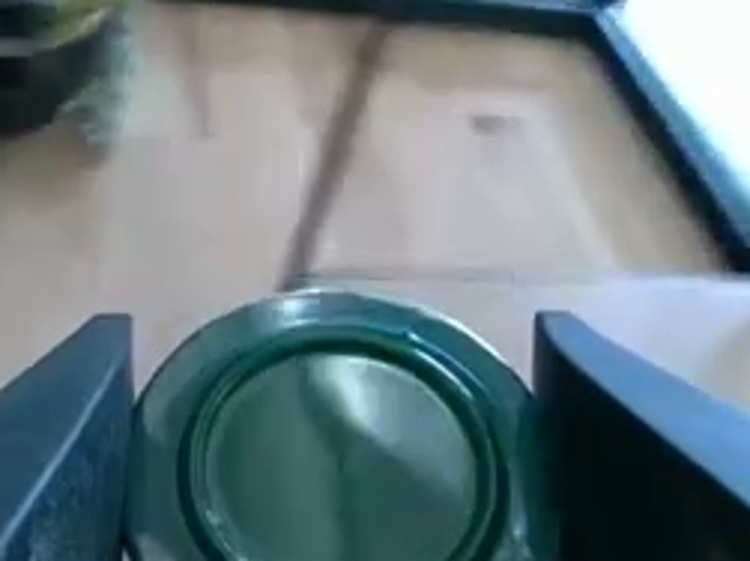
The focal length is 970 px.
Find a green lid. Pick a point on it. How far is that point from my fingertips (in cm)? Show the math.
Where the fingertips would meet: at (335, 354), depth ≈ 10.9 cm
Green lid: at (345, 461), depth ≈ 8.9 cm
Ahead = object depth - fingertip depth = 8.9 - 10.9 = -2.0 cm
Right of the fingertips ≈ -0.1 cm
Down from the fingertips ≈ 0.6 cm
Straight-line distance = √(ahead² + right² + down²) = √((-2.0)² + (-0.1)² + 0.6²) = 2.1 cm
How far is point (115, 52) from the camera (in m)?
0.405
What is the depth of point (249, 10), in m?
0.514
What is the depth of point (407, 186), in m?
0.435
